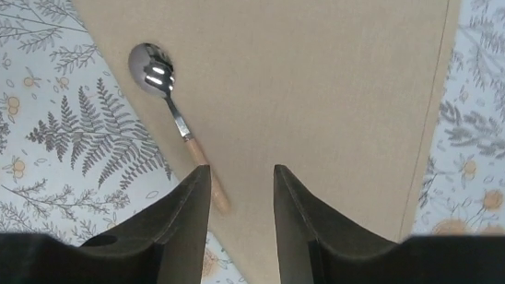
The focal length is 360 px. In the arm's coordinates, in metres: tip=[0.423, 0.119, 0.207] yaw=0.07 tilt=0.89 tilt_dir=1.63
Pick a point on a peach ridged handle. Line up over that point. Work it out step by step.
Peach ridged handle: at (220, 201)
Going straight down, the gripper lands at: (243, 152)
Error right in the image ≈ -0.020 m
Error up in the image ≈ -0.046 m
Image right, in the arm's axes = (cos(yaw), sin(yaw)) = (cos(0.07), sin(0.07)) = (0.998, 0.070)
Image up, in the arm's axes = (-sin(yaw), cos(yaw)) = (-0.070, 0.998)
Move = error right × image right + error up × image up = -0.020 × (0.998, 0.070) + (-0.046) × (-0.070, 0.998) = (-0.017, -0.047) m
Goal = tip + move = (0.423, 0.119) + (-0.017, -0.047) = (0.406, 0.072) m
Length of the move = √((-0.017)² + (-0.047)²) = 0.050 m
Lined up to begin with (within 0.02 m)? 0.050 ≥ 0.02, so no
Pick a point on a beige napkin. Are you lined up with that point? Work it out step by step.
Beige napkin: at (304, 26)
Going straight down, the gripper lands at: (243, 152)
Error right in the image ≈ 0.057 m
Error up in the image ≈ 0.116 m
Image right, in the arm's axes = (cos(yaw), sin(yaw)) = (cos(0.07), sin(0.07)) = (0.998, 0.070)
Image up, in the arm's axes = (-sin(yaw), cos(yaw)) = (-0.070, 0.998)
Move = error right × image right + error up × image up = 0.057 × (0.998, 0.070) + 0.116 × (-0.070, 0.998) = (0.049, 0.120) m
Goal = tip + move = (0.423, 0.119) + (0.049, 0.120) = (0.472, 0.239) m
Length of the move = √(0.049² + 0.120²) = 0.130 m
Lined up (within 0.02 m)? 0.130 ≥ 0.02, so no
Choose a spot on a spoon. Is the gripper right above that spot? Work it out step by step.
Spoon: at (150, 65)
Going straight down, the gripper lands at: (243, 152)
Error right in the image ≈ -0.079 m
Error up in the image ≈ 0.075 m
Image right, in the arm's axes = (cos(yaw), sin(yaw)) = (cos(0.07), sin(0.07)) = (0.998, 0.070)
Image up, in the arm's axes = (-sin(yaw), cos(yaw)) = (-0.070, 0.998)
Move = error right × image right + error up × image up = -0.079 × (0.998, 0.070) + 0.075 × (-0.070, 0.998) = (-0.084, 0.069) m
Goal = tip + move = (0.423, 0.119) + (-0.084, 0.069) = (0.339, 0.188) m
Length of the move = √((-0.084)² + 0.069²) = 0.109 m
Lined up (within 0.02 m)? 0.109 ≥ 0.02, so no
